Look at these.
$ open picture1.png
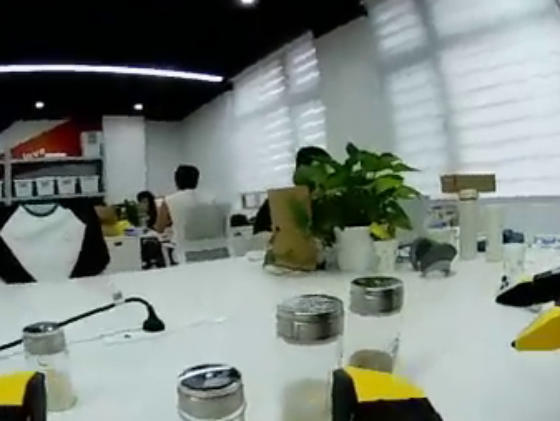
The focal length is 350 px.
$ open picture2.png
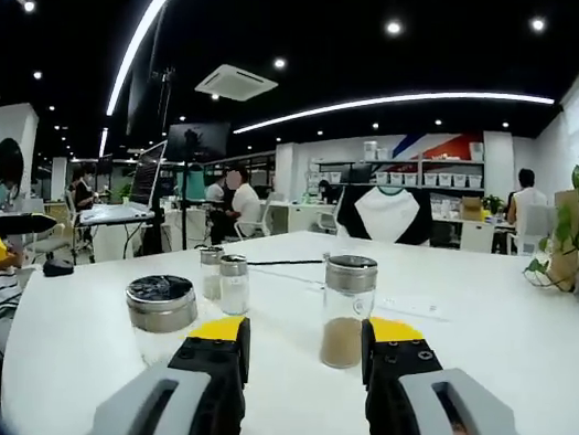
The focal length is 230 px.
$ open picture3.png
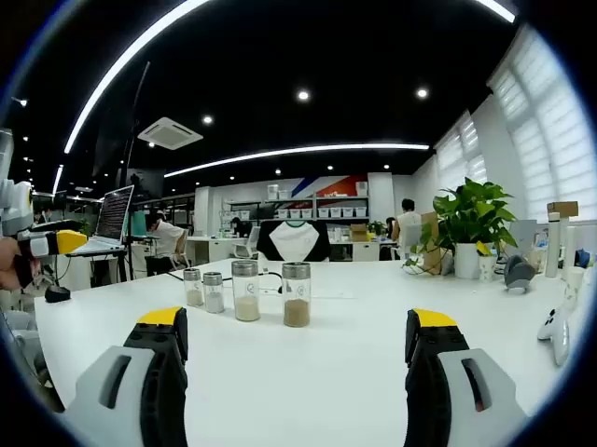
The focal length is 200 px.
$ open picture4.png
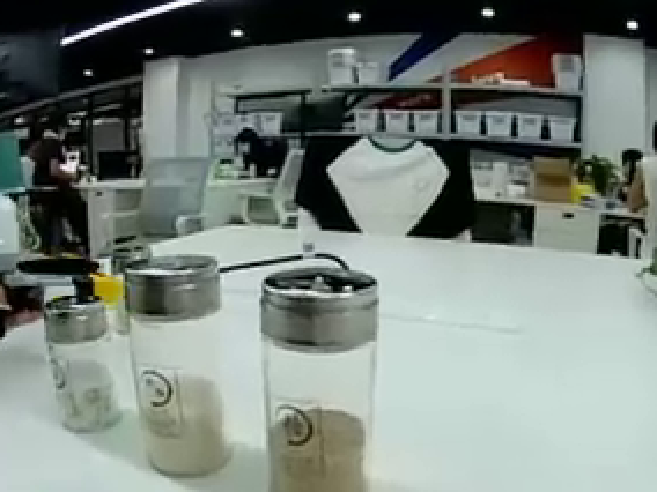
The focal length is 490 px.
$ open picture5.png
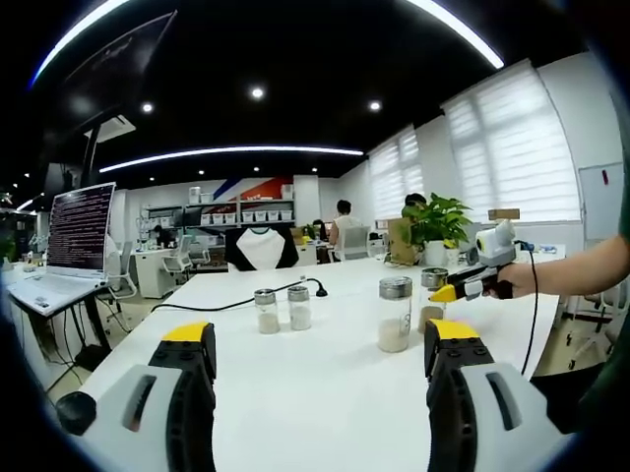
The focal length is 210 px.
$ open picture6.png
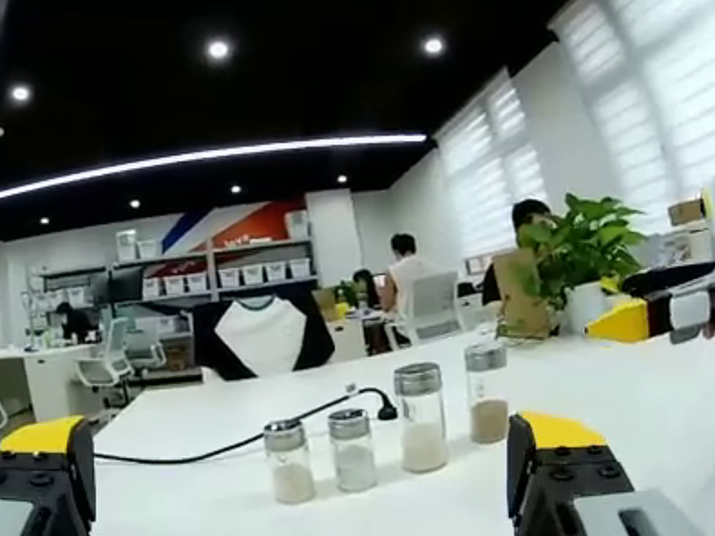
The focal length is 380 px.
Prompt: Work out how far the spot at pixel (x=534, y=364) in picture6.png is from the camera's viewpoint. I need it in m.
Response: 0.728m.

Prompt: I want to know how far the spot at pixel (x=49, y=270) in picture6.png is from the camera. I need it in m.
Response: 4.239m.

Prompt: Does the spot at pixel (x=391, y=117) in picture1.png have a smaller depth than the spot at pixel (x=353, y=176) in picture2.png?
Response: Yes.

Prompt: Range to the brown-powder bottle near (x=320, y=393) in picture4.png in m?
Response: 0.205m.

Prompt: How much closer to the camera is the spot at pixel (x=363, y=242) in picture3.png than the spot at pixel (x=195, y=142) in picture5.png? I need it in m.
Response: 0.486m.

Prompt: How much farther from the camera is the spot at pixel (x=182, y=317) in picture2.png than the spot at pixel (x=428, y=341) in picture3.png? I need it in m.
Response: 0.068m.

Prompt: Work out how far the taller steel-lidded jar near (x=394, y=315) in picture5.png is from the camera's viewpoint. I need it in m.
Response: 0.284m.

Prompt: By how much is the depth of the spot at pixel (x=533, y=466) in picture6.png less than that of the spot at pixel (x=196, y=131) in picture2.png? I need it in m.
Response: 1.806m.

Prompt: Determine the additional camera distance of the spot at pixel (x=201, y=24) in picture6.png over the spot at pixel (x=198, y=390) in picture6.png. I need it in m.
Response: 1.090m.

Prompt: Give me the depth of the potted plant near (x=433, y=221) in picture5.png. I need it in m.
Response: 0.847m.

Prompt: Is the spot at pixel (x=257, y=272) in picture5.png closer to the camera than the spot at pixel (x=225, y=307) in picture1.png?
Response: No.

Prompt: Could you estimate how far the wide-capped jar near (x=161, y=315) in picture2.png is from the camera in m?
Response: 0.120m.

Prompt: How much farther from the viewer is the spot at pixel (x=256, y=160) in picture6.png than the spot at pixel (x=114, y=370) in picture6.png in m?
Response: 1.826m.

